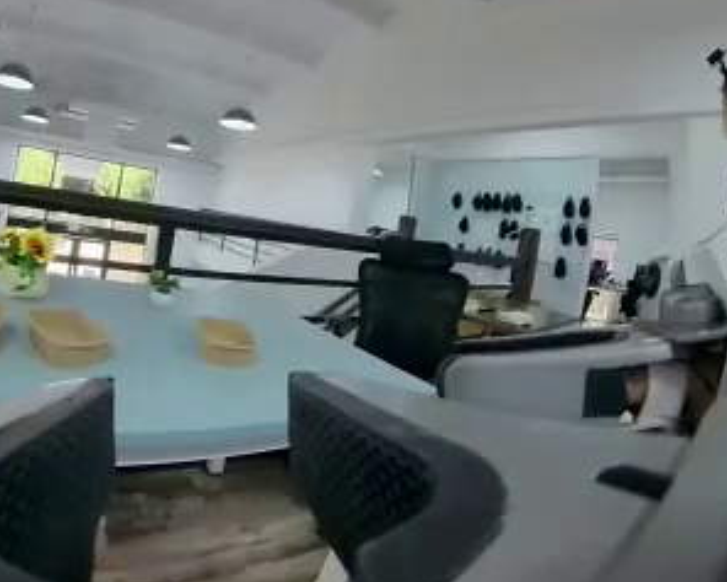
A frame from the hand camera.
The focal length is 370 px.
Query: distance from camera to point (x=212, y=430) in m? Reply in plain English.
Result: Looks like 0.48 metres.
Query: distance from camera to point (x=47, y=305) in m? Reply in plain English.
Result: Looks like 0.64 metres.
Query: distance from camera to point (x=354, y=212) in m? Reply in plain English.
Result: Looks like 5.01 metres.
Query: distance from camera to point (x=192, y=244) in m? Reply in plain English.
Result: Looks like 6.62 metres.
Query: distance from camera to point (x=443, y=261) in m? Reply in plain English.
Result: Looks like 1.89 metres.
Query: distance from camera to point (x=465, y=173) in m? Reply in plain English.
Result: Looks like 5.85 metres.
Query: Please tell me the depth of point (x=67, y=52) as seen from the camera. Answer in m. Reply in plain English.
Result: Around 3.48 metres.
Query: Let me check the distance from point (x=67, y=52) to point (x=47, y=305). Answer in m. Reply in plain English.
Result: Estimated: 5.66 metres.
